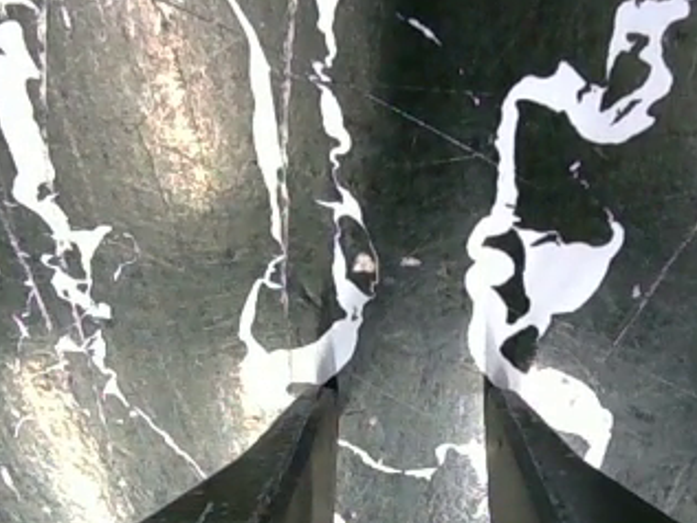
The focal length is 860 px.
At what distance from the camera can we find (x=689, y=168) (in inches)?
4.65

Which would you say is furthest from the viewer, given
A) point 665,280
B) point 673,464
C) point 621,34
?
point 673,464

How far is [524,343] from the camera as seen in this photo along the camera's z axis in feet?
0.459

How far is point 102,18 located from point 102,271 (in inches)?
1.66

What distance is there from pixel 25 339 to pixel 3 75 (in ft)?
0.160

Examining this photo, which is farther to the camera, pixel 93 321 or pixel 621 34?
pixel 93 321

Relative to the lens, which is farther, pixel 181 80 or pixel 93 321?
pixel 93 321

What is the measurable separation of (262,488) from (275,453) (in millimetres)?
12

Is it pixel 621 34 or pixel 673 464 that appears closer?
pixel 621 34

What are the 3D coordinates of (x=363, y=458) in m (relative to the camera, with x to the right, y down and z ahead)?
(0.003, 0.037, 0.160)

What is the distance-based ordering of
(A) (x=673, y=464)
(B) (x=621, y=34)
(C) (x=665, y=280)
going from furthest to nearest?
(A) (x=673, y=464) → (C) (x=665, y=280) → (B) (x=621, y=34)

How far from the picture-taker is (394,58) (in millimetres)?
115

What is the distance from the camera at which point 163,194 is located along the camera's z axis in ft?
0.432

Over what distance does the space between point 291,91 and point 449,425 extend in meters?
0.067

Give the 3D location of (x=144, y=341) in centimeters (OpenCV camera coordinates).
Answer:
(-3.4, 1.4, 14.9)

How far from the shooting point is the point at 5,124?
0.128 m

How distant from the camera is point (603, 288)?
5.19 inches

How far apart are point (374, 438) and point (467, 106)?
6.7 centimetres

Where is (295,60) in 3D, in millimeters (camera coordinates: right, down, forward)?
(-7, -27, 117)

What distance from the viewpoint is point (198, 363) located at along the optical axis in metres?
0.151

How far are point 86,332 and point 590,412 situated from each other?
8.8cm

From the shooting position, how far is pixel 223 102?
0.122m

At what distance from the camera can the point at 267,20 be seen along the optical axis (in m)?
0.114
